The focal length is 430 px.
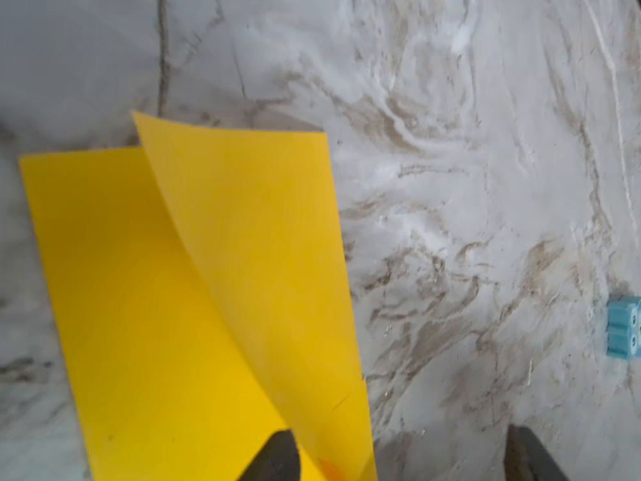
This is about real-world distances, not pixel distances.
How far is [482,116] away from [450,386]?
148 mm

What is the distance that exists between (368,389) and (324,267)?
0.06m

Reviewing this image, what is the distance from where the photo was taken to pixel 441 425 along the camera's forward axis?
9.00 inches

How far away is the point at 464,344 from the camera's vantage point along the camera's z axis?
239mm

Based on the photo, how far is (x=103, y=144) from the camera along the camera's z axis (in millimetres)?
139

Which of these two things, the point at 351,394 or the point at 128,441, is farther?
the point at 351,394

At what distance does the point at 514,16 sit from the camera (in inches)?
10.27

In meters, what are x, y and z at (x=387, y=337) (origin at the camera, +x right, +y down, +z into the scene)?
(0.033, 0.043, 0.205)

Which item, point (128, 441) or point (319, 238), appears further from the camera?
point (319, 238)

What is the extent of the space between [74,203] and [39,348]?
3.7 cm

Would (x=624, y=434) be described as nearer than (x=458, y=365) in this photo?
No

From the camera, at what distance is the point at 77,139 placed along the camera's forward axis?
0.446ft

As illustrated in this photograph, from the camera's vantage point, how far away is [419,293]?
216 millimetres

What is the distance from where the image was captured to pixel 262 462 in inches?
3.51

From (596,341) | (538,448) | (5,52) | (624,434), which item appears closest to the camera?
(538,448)

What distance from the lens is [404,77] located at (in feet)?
0.68

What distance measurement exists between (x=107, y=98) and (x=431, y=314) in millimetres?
165

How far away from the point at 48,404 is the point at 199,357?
0.04m

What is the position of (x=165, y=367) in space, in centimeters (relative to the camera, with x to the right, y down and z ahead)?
(-4.4, 3.5, 14.4)

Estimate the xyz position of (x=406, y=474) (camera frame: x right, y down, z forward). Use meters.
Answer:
(0.044, 0.108, 0.215)

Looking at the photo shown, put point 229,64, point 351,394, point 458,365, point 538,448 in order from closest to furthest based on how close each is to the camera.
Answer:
point 538,448
point 229,64
point 351,394
point 458,365

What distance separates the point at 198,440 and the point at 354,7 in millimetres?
169

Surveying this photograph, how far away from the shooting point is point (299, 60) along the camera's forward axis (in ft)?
0.57
